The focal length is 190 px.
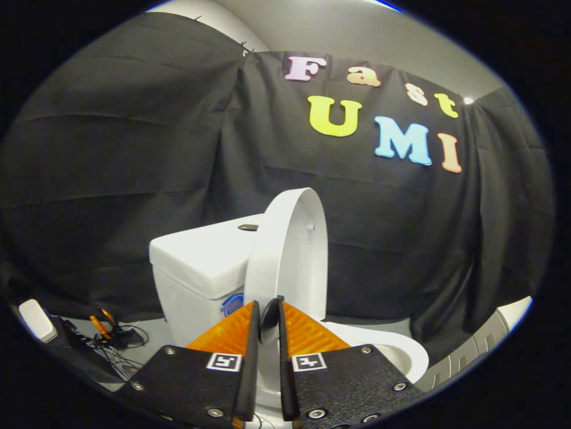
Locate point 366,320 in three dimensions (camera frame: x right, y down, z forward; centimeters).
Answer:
(57.4, 83.2, 107.8)

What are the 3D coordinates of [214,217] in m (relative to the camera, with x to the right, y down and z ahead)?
(-0.425, 0.016, 1.114)

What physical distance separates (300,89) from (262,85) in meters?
0.285

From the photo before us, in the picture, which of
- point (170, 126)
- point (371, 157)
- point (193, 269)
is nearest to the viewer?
point (193, 269)

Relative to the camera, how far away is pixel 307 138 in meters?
1.070

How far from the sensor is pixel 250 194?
1.103 metres

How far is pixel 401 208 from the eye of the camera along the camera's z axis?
3.094 ft

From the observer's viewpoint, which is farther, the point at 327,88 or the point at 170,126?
the point at 327,88

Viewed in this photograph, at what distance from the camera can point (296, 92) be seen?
108.5 centimetres

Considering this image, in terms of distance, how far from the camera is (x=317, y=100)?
42.09 inches

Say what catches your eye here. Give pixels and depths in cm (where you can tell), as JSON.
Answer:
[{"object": "white box", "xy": [37, 320]}, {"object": "tank", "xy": [197, 262], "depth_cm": 16.3}, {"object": "dark flush button", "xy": [247, 227]}]

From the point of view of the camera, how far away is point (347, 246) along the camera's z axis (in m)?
0.997

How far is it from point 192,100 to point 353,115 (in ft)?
3.207

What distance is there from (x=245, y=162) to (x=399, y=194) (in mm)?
915

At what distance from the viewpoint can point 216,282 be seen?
0.510 ft

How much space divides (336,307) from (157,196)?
1229 mm

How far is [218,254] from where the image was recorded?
0.187 m
